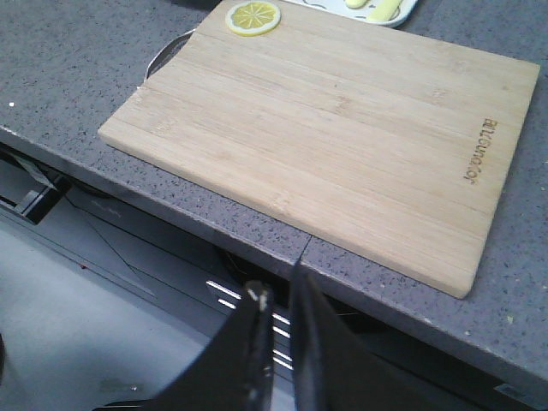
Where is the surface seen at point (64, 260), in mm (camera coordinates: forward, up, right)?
(1273, -195, -619)

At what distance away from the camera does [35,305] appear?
1.207 meters

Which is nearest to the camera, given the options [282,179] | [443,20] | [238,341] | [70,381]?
[238,341]

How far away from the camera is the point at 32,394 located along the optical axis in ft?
3.560

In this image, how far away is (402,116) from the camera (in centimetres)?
36.3

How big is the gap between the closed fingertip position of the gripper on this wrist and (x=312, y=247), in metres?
0.207

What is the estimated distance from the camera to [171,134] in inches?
14.63

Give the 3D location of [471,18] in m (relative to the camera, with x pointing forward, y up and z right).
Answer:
(0.450, 0.187, 0.211)

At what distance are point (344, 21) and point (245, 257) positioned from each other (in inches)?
10.38

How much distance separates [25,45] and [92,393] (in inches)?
35.84

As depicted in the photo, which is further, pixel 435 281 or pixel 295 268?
pixel 295 268

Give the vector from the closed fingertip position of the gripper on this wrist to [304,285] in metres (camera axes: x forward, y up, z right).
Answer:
(-0.010, 0.009, 0.005)

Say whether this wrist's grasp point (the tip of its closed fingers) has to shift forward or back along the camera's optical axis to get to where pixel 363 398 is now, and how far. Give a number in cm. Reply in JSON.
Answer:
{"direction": "back", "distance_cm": 5.4}

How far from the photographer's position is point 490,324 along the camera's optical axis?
281 millimetres

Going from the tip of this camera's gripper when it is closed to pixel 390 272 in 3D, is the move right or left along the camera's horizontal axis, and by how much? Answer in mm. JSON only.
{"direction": "right", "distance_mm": 83}

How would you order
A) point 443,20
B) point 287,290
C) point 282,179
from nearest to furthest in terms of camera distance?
point 282,179
point 287,290
point 443,20

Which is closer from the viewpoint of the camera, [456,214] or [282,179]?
[456,214]

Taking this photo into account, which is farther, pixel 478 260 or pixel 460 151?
pixel 460 151

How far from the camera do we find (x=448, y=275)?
0.287 m

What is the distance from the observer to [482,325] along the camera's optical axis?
0.281m

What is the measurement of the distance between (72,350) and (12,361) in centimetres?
16.4

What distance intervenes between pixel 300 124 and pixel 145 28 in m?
0.239

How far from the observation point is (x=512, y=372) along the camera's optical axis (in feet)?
0.909

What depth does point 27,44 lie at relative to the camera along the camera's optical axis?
0.480 metres

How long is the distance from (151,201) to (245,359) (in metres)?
0.300

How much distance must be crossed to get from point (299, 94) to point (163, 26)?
0.199 m

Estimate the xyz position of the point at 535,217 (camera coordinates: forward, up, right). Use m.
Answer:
(0.320, -0.017, 0.199)
